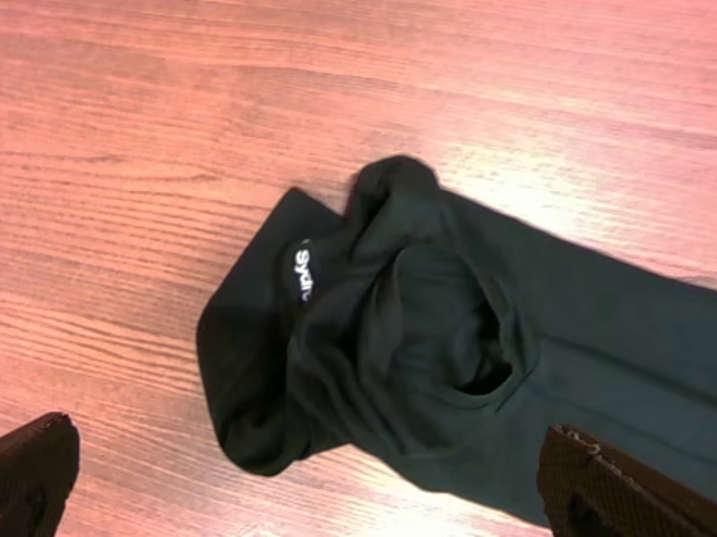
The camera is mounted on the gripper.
How far sideways must you move the gripper to be aligned with the dark fabric @ 474,334? Round it. 11cm to the right
I need the approach-axis distance from the fingertips to the dark fabric @ 474,334. Round it. around 19cm
